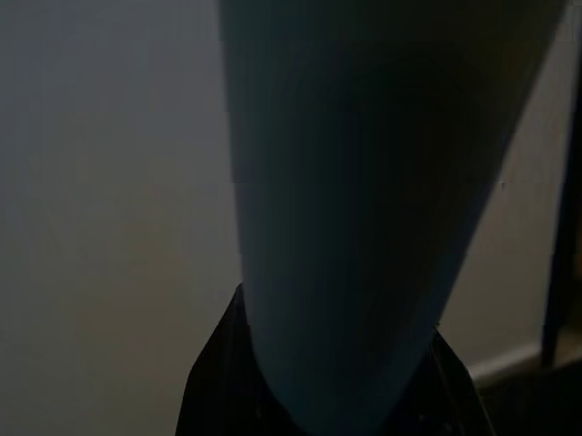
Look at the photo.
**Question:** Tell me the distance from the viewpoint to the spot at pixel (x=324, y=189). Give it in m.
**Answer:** ~0.05 metres

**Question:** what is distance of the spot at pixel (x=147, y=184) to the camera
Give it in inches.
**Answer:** ~18 inches

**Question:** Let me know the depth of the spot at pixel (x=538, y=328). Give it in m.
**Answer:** ~0.79 metres

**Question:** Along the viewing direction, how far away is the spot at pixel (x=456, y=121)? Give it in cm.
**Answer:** ~5 centimetres

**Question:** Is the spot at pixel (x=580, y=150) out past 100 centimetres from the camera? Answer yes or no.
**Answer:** No

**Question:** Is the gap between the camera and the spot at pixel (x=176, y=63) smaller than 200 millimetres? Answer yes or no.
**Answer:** No

